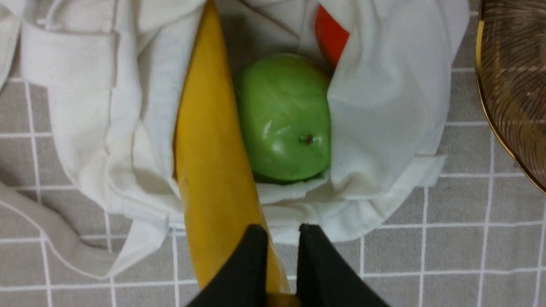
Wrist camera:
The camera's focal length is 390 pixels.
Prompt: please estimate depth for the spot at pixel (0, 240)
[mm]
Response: ~279 mm

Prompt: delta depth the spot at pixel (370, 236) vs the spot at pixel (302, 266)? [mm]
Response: ~196 mm

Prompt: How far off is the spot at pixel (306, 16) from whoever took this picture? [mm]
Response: ~269 mm

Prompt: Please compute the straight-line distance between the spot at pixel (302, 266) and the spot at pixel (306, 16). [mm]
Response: ~208 mm

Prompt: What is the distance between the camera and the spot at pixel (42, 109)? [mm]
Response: ~270 mm

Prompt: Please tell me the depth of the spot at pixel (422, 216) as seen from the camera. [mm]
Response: ~299 mm

